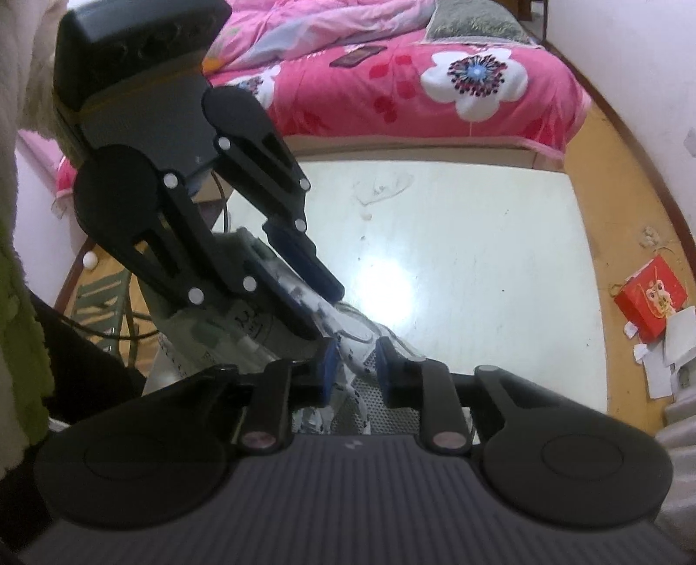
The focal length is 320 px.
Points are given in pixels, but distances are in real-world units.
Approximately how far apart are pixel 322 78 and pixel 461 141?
1.242 ft

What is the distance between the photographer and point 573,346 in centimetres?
21.5

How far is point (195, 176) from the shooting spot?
0.480 ft

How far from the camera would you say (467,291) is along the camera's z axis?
0.269m

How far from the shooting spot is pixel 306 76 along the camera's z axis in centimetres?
73.3

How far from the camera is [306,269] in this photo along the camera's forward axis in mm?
205

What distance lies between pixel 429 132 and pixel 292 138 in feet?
1.132

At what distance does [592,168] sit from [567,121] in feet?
2.185

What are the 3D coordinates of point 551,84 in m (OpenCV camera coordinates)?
(0.456, -0.426, 0.556)

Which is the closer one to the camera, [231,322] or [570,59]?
[231,322]

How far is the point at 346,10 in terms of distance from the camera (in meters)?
0.810

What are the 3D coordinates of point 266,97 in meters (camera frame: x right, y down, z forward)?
(-0.231, -0.457, 0.752)

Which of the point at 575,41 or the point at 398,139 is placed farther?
the point at 575,41

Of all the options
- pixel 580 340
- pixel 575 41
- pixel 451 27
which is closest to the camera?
pixel 580 340

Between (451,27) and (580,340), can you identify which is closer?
(580,340)

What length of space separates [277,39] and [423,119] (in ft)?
1.803

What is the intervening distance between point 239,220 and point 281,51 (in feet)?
2.327

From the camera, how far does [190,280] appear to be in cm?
14.0

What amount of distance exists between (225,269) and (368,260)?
0.586 ft

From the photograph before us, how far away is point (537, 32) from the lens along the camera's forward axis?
1645mm

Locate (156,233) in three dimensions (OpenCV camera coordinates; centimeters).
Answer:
(-8.8, -1.6, 12.6)

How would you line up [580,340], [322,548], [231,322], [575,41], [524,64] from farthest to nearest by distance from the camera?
[575,41], [524,64], [580,340], [231,322], [322,548]

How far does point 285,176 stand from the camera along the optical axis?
0.612 ft
